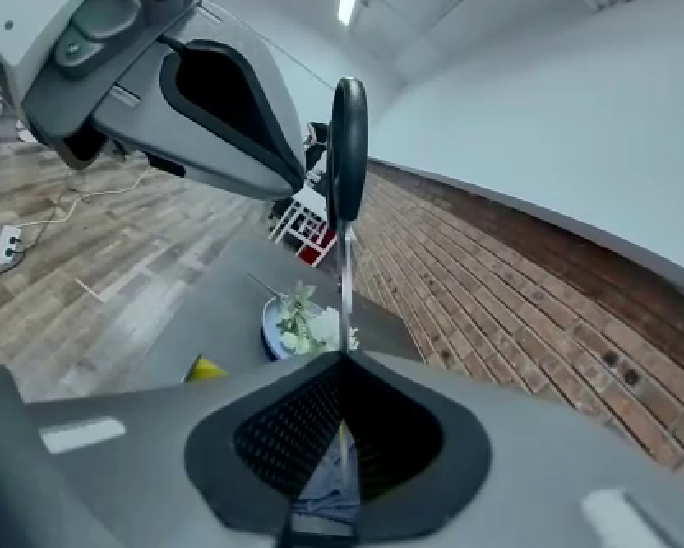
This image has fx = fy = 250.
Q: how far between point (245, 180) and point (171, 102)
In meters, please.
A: Just about 0.051 metres.
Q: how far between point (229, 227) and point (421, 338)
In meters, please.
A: Just about 2.197 metres.
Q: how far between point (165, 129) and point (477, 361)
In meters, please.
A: Just about 0.932 metres.
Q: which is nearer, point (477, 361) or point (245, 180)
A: Point (245, 180) is nearer.
